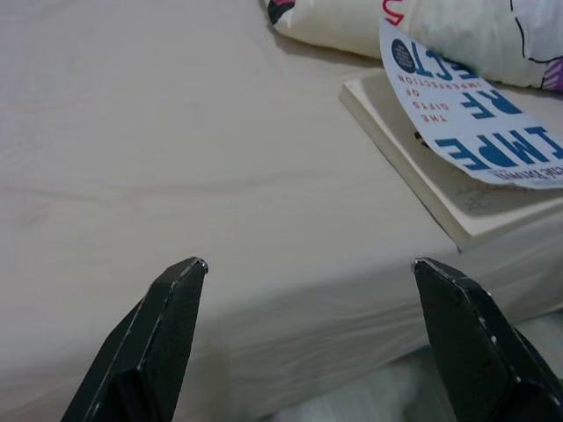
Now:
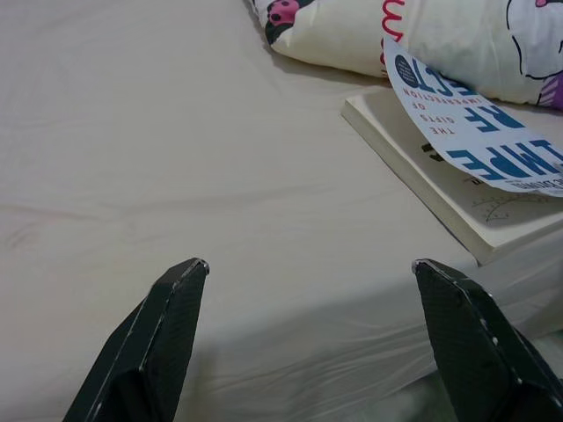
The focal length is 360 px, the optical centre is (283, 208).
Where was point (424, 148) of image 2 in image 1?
[416, 135]
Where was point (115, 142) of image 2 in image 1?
[120, 126]
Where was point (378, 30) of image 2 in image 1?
[378, 11]
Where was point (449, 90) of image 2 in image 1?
[450, 73]
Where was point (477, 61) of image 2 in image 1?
[478, 44]
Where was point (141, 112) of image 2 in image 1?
[145, 95]
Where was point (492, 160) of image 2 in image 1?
[480, 149]
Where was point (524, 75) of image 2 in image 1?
[527, 58]
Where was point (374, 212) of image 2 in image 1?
[362, 198]
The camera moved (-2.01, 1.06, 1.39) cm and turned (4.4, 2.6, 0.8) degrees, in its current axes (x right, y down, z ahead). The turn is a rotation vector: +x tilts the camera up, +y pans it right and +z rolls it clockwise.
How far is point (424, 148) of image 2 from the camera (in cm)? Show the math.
In image 1: (416, 135)
Lens distortion: small
With the camera's turn undone = (416, 135) rotated by (-4.4, -2.6, -0.8) degrees = (395, 163)
Parallax in x = 395 - 424 = -29 px
Pixels from centre = 395 - 283 = 112 px
Depth = (focal length * move right - pixels from centre * move ahead) / parallax = (360 * (-2.01) - 112 * 1.39) / (-29) = (-723.6 - 155.68) / (-29) = -879.28 / (-29) = 30.3 cm
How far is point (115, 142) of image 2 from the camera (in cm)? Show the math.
In image 1: (120, 126)
Lens distortion: small
With the camera's turn undone = (120, 126) rotated by (-4.4, -2.6, -0.8) degrees = (101, 156)
Parallax in x = 101 - 115 = -14 px
Pixels from centre = 101 - 283 = -182 px
Depth = (focal length * move right - pixels from centre * move ahead) / parallax = (360 * (-2.01) - (-182) * 1.39) / (-14) = (-723.6 - (-252.98)) / (-14) = -470.62 / (-14) = 33.6 cm
